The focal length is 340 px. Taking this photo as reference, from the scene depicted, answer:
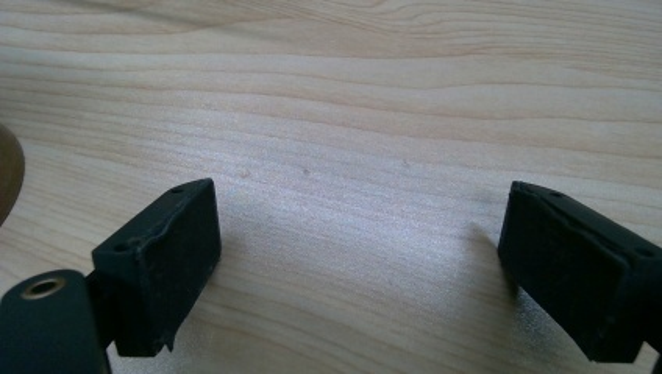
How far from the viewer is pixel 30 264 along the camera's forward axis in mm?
98

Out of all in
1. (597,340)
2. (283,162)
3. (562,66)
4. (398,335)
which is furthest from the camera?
(562,66)

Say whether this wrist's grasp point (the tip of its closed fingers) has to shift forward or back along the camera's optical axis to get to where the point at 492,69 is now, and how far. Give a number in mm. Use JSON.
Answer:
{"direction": "forward", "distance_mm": 21}

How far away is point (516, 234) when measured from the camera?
83mm

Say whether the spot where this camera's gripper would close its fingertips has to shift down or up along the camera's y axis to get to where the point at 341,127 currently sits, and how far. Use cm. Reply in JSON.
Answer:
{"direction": "up", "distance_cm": 2.8}

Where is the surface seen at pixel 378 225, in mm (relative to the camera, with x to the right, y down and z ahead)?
(15, 12, 103)

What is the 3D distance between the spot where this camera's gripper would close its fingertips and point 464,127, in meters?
0.048

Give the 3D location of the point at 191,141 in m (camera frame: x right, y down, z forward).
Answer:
(-0.048, -0.016, 0.118)

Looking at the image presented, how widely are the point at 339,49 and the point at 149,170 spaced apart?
0.281ft

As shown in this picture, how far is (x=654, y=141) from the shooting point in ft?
0.386

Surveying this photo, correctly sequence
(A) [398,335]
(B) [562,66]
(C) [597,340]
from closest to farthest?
(C) [597,340], (A) [398,335], (B) [562,66]

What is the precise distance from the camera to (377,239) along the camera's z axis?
0.101m

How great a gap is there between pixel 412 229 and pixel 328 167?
0.034 metres

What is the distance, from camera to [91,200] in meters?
0.107

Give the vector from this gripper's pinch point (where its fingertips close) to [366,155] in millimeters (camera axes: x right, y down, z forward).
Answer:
(3, -17, 3)

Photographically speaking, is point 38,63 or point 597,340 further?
point 38,63

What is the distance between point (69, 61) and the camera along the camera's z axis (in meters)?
0.135

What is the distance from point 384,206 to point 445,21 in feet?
0.307

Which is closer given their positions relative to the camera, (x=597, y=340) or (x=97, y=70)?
(x=597, y=340)

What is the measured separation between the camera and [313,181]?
0.110 meters

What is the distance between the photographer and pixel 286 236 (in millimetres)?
102

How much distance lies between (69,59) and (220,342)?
0.420ft

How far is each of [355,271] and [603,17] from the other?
0.157 meters

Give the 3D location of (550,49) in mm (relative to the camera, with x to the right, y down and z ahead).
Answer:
(90, -57, 139)

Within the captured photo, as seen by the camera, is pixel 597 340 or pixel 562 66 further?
pixel 562 66

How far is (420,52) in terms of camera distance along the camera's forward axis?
13.7cm

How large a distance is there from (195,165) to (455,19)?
123 mm
